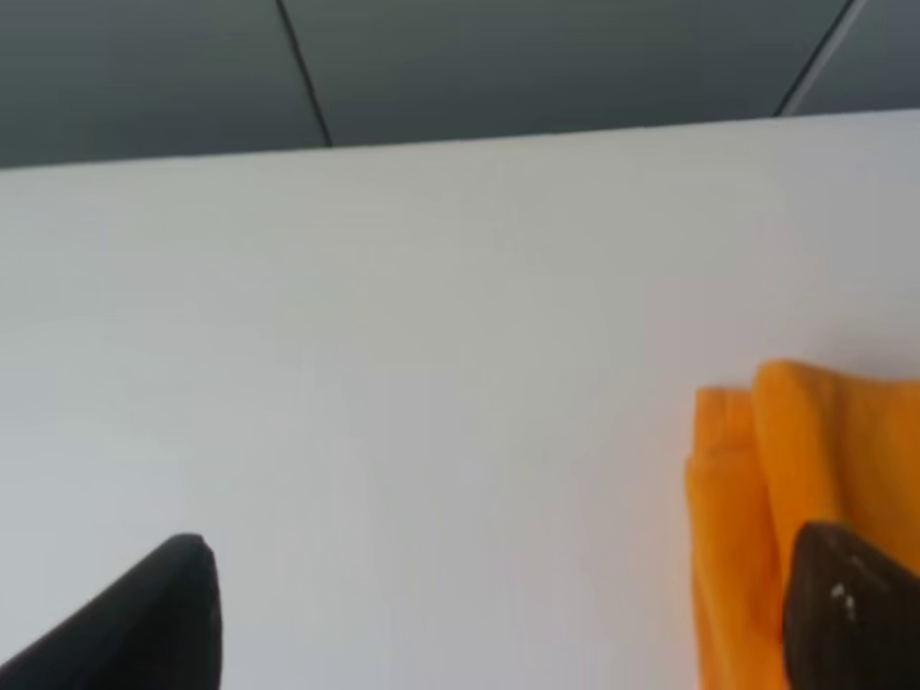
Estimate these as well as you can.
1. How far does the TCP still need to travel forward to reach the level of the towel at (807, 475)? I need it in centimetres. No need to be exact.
roughly 23 centimetres
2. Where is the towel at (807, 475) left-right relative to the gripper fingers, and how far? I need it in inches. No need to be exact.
6 inches to the right
